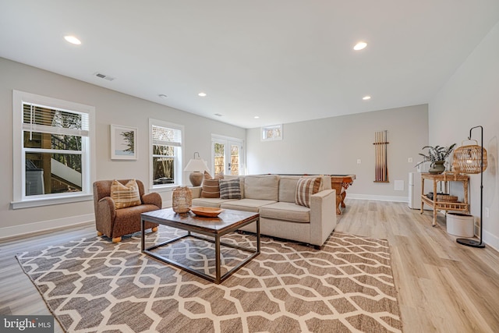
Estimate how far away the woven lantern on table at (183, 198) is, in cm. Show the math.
Edge pixels: (182, 186), (182, 214)
Real span ≈ 32.4 cm
Span in the image = 214 - 186 = 28 px
Focal length ≈ 210 px
Distance from the camera = focal length · real span / span in the image = 210 · 32.4 / 28 = 243.0 cm
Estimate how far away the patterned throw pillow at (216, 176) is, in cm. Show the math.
Edge pixels: (203, 175), (224, 176)
Real span ≈ 39.8 cm
Span in the image = √((224 - 203)² + (176 - 175)²) = 21 px
Distance from the camera = focal length · real span / span in the image = 210 · 39.8 / 21 = 398.0 cm
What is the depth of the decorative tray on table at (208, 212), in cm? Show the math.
Edge pixels: (190, 209), (222, 211)
Real span ≈ 35.5 cm
Span in the image = √((222 - 190)² + (211 - 209)²) = 32 px
Distance from the camera = focal length · real span / span in the image = 210 · 35.5 / 32 = 233.0 cm
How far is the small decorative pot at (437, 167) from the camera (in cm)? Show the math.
Edge pixels: (429, 168), (445, 168)
Real span ≈ 28.4 cm
Span in the image = 445 - 429 = 16 px
Distance from the camera = focal length · real span / span in the image = 210 · 28.4 / 16 = 372.8 cm
